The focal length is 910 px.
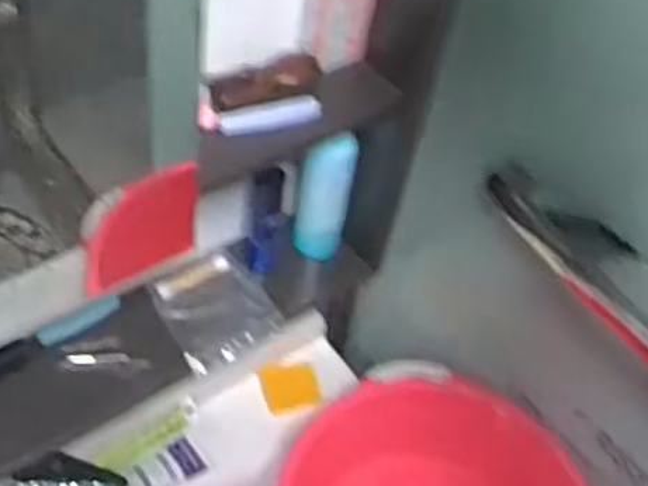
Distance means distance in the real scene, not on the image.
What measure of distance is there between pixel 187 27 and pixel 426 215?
0.35 meters

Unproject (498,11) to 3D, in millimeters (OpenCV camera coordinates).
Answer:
(158, -215, 858)

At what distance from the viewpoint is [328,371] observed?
3.626 feet

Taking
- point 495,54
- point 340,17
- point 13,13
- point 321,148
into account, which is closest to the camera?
point 340,17

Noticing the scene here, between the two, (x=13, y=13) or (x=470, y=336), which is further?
(x=13, y=13)

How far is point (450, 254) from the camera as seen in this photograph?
3.335 ft

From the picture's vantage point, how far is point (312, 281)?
36.07 inches

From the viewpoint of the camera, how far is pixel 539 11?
0.82 meters

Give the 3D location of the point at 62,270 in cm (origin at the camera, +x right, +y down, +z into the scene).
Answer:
(-32.8, 3.4, 111.1)

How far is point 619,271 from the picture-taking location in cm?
82.3

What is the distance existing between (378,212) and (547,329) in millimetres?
213

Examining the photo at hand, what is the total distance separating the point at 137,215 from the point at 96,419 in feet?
0.94

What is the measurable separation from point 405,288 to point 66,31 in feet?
4.01

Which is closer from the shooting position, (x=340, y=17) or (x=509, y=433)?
(x=340, y=17)

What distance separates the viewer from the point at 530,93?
0.86 meters

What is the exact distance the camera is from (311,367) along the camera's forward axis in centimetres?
107.2

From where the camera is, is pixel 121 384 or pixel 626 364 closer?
pixel 121 384

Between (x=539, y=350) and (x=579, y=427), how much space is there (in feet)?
0.27

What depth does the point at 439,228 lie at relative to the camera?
40.01 inches

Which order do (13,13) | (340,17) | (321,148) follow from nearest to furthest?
(340,17)
(321,148)
(13,13)

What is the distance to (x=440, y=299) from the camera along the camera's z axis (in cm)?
104.2

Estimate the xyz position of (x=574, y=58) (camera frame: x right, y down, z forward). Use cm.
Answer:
(21.2, -16.0, 80.6)

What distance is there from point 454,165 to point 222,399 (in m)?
0.37
